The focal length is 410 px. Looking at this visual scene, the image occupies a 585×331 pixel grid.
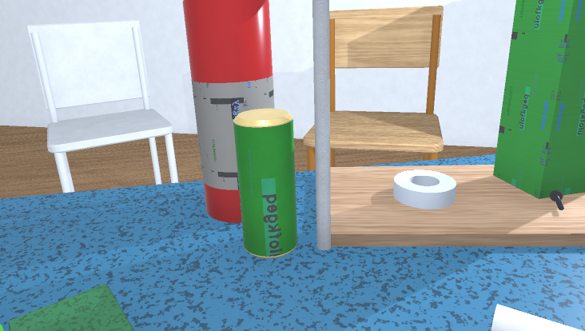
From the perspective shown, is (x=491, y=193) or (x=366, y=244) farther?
(x=491, y=193)

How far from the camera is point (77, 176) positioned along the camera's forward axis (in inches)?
94.19

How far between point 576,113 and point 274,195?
1.067 ft

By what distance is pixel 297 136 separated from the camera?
2940 millimetres

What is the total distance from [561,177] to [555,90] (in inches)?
3.87

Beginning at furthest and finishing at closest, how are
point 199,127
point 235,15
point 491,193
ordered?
point 491,193, point 199,127, point 235,15

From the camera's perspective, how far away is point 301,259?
0.389m

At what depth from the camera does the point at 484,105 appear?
8.354ft

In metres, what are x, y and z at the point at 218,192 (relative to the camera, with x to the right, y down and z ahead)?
(-0.081, 0.029, 0.452)

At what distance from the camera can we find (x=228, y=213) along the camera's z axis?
1.500 ft

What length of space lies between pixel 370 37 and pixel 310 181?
3.767ft

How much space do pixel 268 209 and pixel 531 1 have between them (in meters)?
0.348

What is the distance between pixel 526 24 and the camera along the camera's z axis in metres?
0.446

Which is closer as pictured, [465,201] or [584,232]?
[584,232]

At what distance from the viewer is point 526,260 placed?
37.8cm

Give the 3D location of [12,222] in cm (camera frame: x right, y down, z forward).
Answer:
(-32.9, 6.7, 47.8)

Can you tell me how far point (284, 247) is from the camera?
38.8cm
